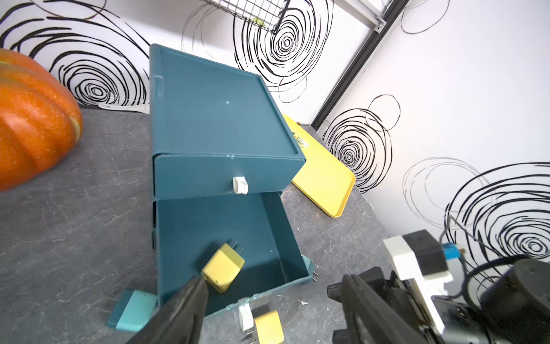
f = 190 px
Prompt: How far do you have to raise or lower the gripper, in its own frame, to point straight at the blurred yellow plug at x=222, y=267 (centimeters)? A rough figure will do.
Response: down 13

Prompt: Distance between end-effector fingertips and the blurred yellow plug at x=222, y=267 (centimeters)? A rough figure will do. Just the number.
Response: 19

